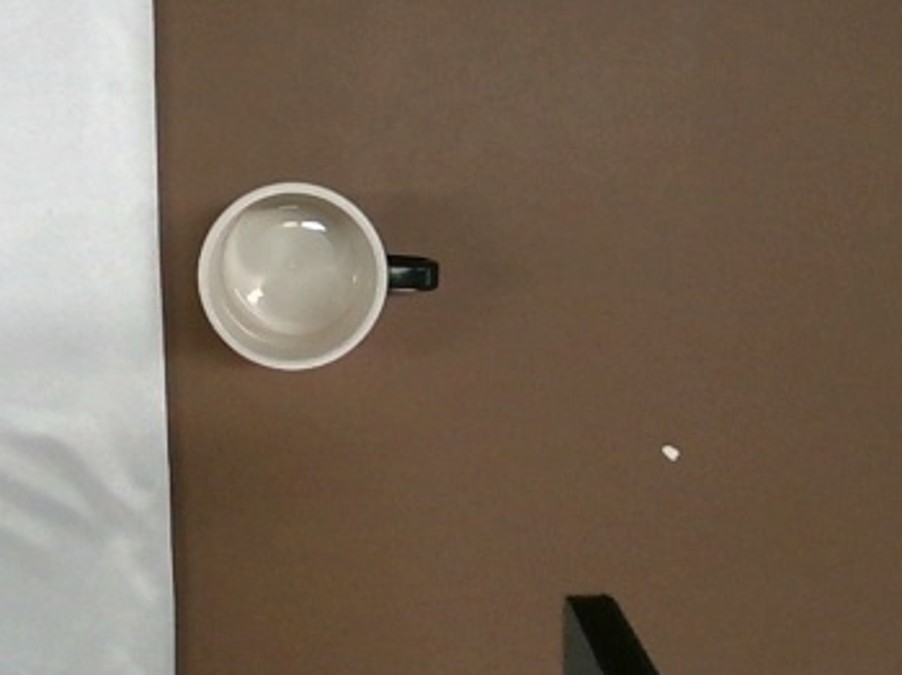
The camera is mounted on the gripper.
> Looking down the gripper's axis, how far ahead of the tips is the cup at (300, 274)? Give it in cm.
41.7 centimeters
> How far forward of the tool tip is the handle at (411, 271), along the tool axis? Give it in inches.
15.5 inches
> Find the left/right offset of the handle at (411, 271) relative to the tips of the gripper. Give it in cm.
5.5 centimeters right
